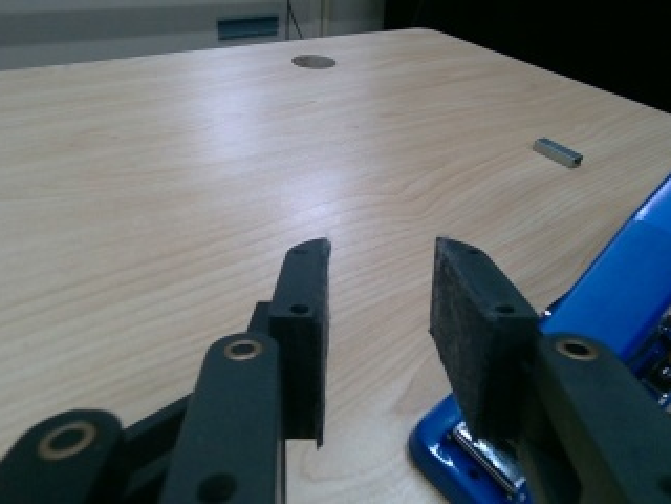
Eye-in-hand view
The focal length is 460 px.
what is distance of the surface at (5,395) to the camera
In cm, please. 16.8
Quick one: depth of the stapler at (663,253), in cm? 13.4
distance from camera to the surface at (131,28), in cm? 136.6
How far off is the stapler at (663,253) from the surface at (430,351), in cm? 9.5
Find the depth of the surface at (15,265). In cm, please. 22.2
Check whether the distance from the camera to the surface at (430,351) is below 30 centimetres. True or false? True
